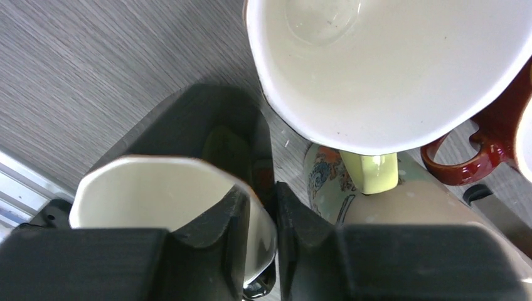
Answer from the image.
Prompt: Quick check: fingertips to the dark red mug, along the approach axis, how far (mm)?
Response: The dark red mug: 13 mm.

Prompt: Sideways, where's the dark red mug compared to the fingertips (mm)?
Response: Looks like 126 mm right.

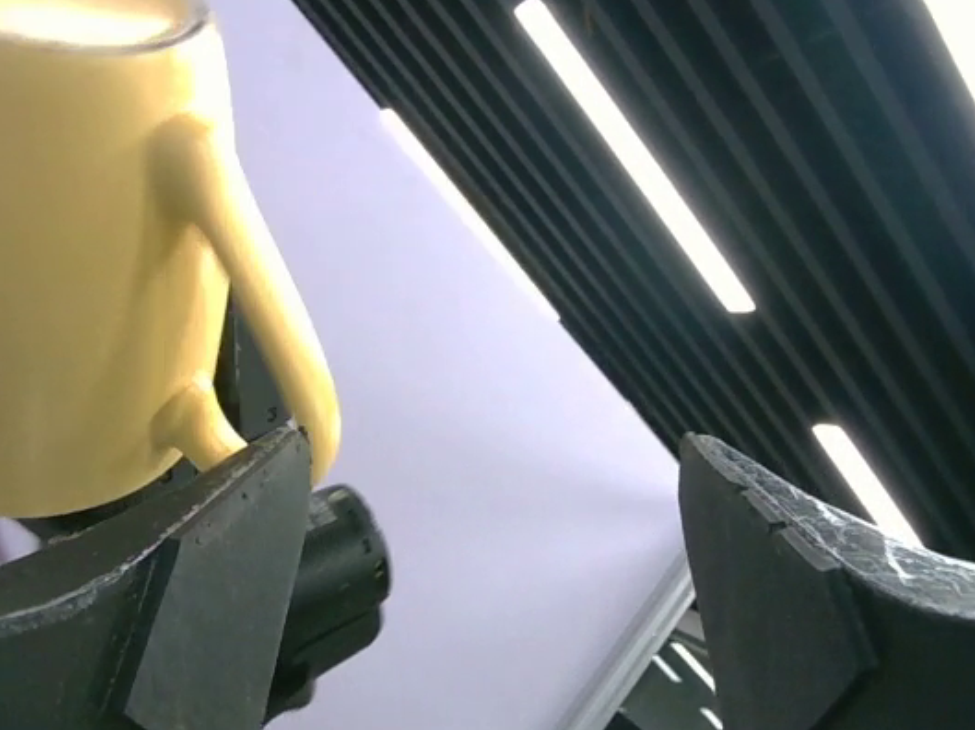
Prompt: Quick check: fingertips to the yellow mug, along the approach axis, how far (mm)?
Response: The yellow mug: 16 mm.

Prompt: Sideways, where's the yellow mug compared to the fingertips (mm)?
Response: Looks like 75 mm left.

